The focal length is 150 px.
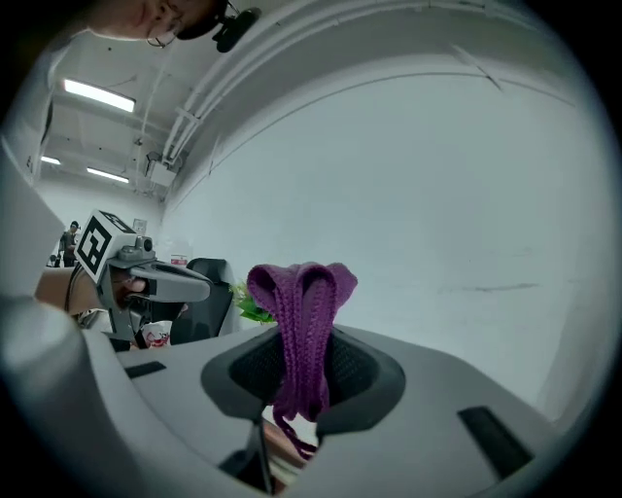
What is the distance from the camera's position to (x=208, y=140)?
1.679 meters

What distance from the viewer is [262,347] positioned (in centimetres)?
7.4

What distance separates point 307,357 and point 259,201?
85.8 cm

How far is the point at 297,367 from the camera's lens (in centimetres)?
7.9

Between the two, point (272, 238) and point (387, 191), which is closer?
point (387, 191)

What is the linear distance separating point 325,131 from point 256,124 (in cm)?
83.2

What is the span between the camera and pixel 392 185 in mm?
458

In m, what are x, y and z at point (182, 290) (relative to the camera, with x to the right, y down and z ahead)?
(-0.147, 0.047, 0.134)

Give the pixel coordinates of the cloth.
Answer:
(300, 293)

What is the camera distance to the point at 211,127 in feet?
5.794

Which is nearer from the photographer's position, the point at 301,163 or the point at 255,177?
the point at 301,163

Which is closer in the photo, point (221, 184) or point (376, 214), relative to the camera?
point (376, 214)

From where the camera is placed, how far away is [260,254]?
73.6 centimetres

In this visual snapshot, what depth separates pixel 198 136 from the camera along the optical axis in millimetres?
2032

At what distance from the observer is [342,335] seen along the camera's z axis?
3.36 inches

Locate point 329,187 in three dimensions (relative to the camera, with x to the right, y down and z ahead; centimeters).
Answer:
(8.2, -26.0, 58.5)

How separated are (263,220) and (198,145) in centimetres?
274.5

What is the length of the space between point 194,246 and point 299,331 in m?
1.700
